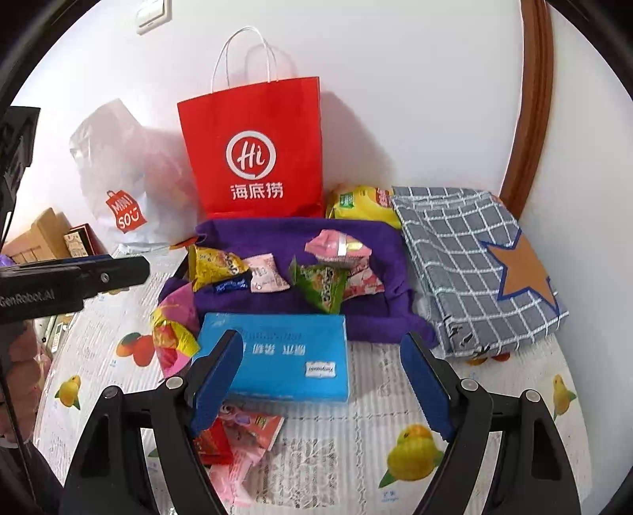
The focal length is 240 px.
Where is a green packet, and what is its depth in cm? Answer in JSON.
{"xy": [321, 285], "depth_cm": 29.6}
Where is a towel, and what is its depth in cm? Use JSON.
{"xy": [385, 326], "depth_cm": 25.9}
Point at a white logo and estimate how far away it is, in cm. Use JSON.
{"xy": [251, 151], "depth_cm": 33.6}
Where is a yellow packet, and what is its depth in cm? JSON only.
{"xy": [361, 203], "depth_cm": 43.1}
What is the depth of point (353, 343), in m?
0.280
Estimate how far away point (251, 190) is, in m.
0.385
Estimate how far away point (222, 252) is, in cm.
32.5
